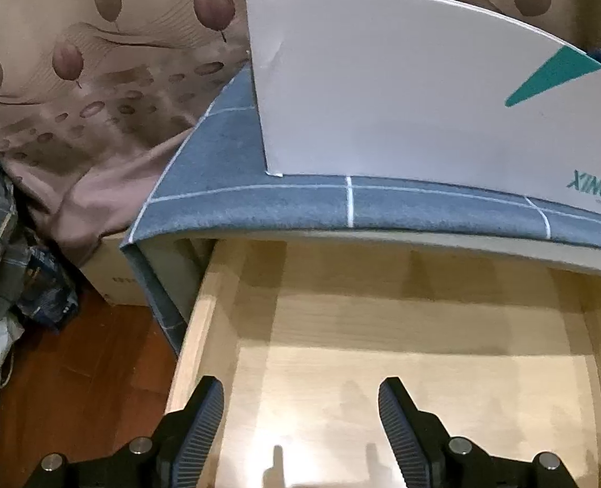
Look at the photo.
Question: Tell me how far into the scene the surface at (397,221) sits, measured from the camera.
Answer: 16.3 cm

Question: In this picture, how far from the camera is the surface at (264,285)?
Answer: 31.0 cm

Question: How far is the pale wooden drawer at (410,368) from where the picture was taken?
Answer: 24.7 cm

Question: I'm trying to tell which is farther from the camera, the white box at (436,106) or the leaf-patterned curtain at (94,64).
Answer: the leaf-patterned curtain

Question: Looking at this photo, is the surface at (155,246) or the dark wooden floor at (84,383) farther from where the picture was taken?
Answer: the dark wooden floor at (84,383)

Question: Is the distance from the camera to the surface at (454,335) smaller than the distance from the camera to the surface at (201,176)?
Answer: no

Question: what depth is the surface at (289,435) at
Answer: 21.5 cm

